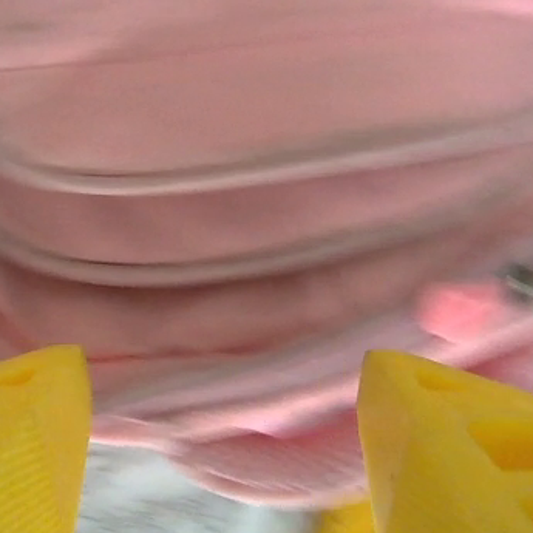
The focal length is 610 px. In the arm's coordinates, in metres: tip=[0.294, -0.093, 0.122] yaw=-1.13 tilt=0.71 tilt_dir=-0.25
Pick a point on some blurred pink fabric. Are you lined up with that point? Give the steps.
Blurred pink fabric: at (254, 133)
Spot straight below the gripper: (79, 298)
Offset right in the image ≈ 0.040 m
Offset up in the image ≈ 0.047 m
Image right, in the arm's axes = (cos(yaw), sin(yaw)) = (cos(-1.13), sin(-1.13)) = (0.427, -0.904)
Image up, in the arm's axes = (-sin(yaw), cos(yaw)) = (0.904, 0.427)
Move = offset right × image right + offset up × image up = 0.040 × (0.427, -0.904) + 0.047 × (0.904, 0.427) = (0.060, -0.016) m
Goal = tip + move = (0.294, -0.093) + (0.060, -0.016) = (0.354, -0.109) m
Distance to move = √(0.060² + (-0.016)²) = 0.062 m
Lined up (within 0.02 m)? 0.062 ≥ 0.02, so no
